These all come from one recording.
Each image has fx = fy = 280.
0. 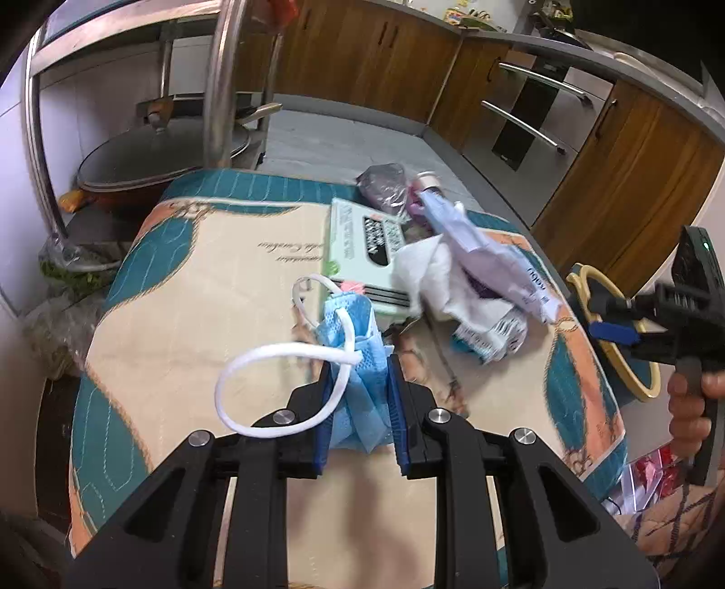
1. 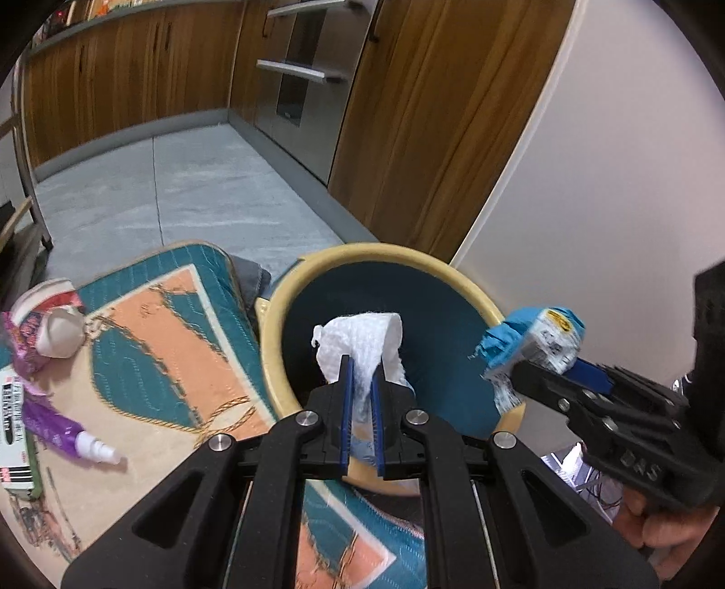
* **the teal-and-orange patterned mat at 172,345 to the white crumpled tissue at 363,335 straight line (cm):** 18.7
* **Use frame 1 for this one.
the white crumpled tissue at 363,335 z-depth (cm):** 12.3
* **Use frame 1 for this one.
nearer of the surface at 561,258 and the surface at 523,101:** surface at 561,258
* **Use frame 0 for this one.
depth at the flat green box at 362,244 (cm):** 22.7
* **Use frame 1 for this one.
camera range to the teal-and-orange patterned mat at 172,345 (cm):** 20.4
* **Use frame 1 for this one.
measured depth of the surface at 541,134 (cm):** 19.3
